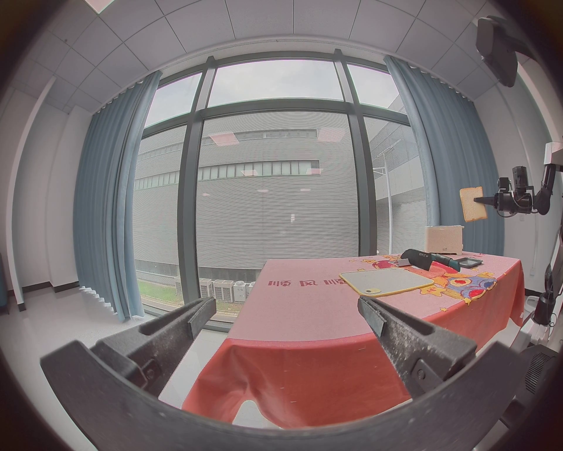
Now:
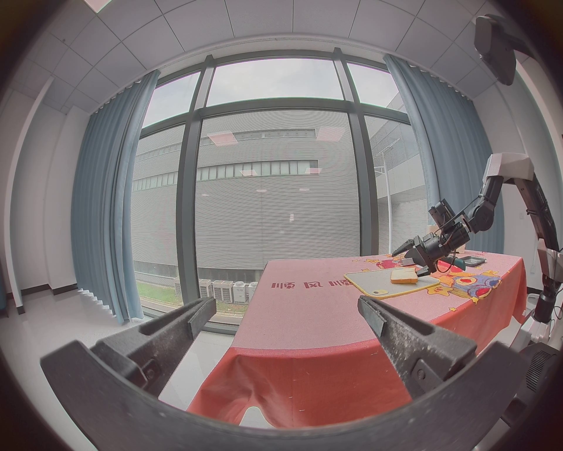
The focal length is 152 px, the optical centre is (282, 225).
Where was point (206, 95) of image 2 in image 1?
[207, 95]
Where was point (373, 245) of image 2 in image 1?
[372, 245]
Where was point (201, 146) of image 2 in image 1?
[202, 147]
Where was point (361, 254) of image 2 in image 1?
[360, 254]
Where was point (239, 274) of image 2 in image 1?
[240, 274]
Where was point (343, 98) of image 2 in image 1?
[343, 99]
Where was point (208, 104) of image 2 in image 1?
[209, 105]
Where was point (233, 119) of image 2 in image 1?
[234, 120]
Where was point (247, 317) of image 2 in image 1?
[243, 312]
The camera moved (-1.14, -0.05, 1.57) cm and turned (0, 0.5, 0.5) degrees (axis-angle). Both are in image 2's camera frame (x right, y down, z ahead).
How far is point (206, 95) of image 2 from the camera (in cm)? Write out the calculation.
Same point in image 1: (207, 95)
Lens distortion: too large to triangulate
Estimated depth ≈ 116.5 cm
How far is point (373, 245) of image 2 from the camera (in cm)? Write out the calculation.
Same point in image 1: (372, 245)
Lens distortion: too large to triangulate
Estimated depth ≈ 99.7 cm
